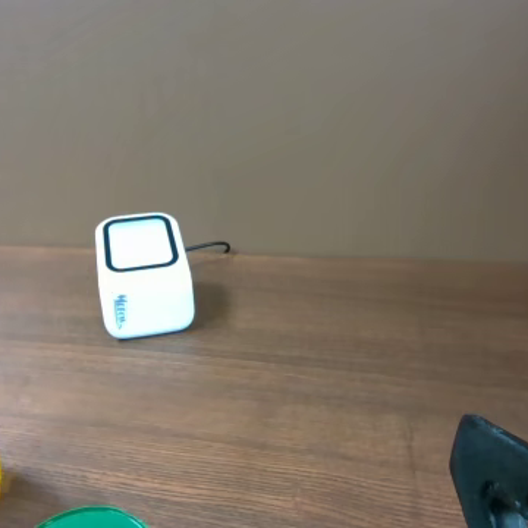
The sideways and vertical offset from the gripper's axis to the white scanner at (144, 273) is 8 cm left and 13 cm down.
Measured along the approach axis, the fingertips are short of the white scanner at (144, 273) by 35 cm.
